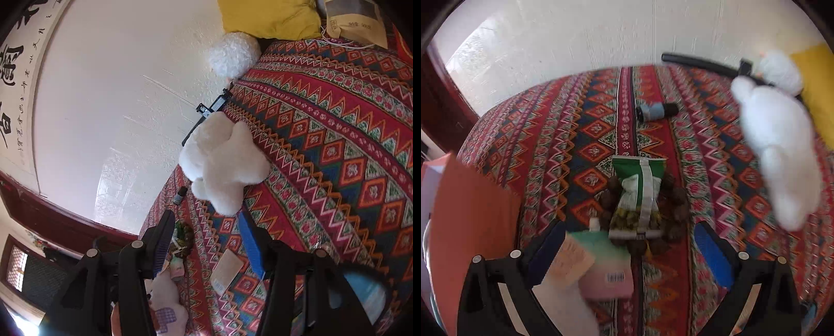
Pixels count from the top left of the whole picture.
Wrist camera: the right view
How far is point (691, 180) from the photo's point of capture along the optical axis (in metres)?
0.188

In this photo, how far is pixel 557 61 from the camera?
33.2cm

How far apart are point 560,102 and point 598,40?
194 mm

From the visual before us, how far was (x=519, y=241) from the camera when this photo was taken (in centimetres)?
17.0

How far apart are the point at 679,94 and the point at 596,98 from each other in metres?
0.166

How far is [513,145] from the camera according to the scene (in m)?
0.259

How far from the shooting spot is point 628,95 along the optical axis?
11.10 inches

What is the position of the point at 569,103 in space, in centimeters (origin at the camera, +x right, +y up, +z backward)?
(-12.1, 14.8, -29.4)

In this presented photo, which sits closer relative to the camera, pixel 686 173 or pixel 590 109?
pixel 686 173

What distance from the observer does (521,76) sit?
34.7 centimetres

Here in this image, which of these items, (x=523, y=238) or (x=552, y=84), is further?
(x=552, y=84)

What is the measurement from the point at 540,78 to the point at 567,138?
12.50 inches

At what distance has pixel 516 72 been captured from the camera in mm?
329

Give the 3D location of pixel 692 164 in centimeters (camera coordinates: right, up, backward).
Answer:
(8.6, 1.3, -19.8)

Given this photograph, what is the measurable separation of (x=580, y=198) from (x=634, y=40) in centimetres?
39.0

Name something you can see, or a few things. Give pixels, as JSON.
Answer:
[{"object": "container", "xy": [473, 220]}, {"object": "bed", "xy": [692, 154]}, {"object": "green packet", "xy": [641, 191]}]

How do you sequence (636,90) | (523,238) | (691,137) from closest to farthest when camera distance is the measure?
(523,238) < (691,137) < (636,90)

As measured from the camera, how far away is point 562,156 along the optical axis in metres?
0.229
